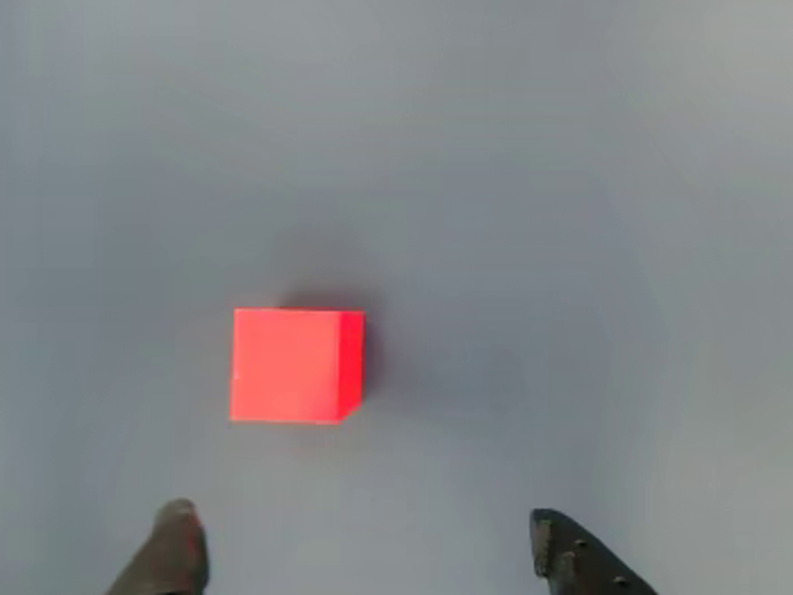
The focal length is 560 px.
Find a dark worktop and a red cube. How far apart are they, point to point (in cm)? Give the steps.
Dark worktop: at (739, 173), depth ≈ 16.1 cm
Red cube: at (294, 364), depth ≈ 14.8 cm
Difference in the image plane ≈ 13.6 cm
Depth difference = 16.1 - 14.8 = 1.3 cm
Total distance = √(difference in the image plane² + depth difference²) = √(13.6² + 1.3²) = 13.7 cm
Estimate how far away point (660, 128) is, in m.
0.162
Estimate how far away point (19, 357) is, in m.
0.181
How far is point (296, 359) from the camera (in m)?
0.148
